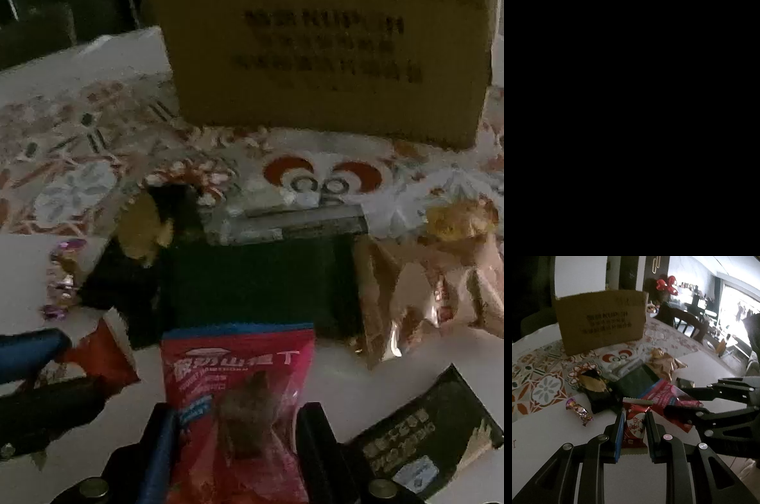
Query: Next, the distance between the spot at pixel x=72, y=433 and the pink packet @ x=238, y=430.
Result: The distance is about 90 mm.
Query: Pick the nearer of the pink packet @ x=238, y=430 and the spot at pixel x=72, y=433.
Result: The pink packet @ x=238, y=430 is the nearer one.
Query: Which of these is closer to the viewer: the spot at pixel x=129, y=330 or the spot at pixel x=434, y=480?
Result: The spot at pixel x=434, y=480 sits closer.
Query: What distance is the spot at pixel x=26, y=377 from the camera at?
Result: Roughly 122 mm.
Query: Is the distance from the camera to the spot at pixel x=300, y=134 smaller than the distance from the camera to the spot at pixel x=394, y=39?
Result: no
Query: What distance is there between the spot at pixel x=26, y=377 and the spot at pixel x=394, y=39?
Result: Estimated: 266 mm.
